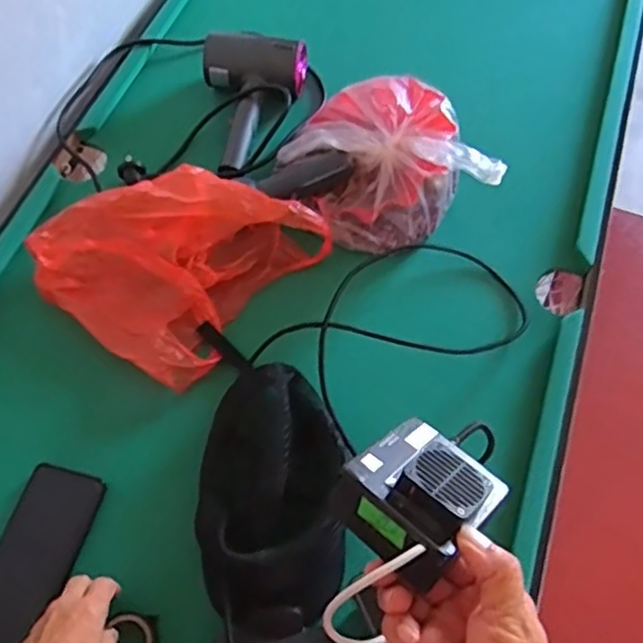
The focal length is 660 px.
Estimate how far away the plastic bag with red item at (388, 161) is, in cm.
76.4
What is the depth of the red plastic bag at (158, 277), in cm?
73.3
